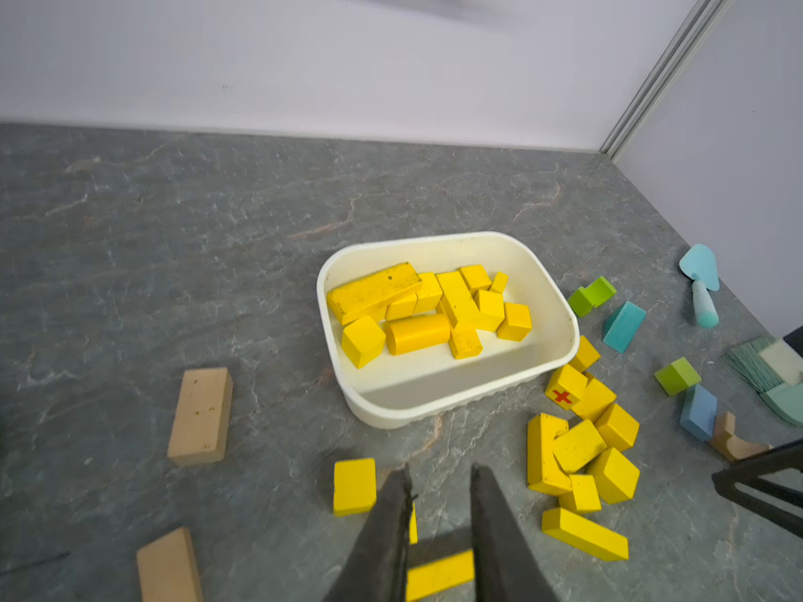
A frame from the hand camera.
Question: Looking down the gripper's axis, how far ahead of the tips is the green block @ x=678, y=377? No need to be exact. Tell me briefly.
Answer: The green block @ x=678, y=377: 254 mm.

Question: Distance of the yellow cube @ x=615, y=473 from the lens? No need to be exact. Tell me briefly.
Answer: 305 mm or so.

Question: Would a 400 mm advance of the TCP along its approach vector fall short of the yellow cylinder? Write 1 for yes and 0 for no.
Answer: 0

Question: Does the blue block @ x=621, y=324 lie left or right of the jaws? Tell me briefly.
Answer: For the blue block @ x=621, y=324, it's right.

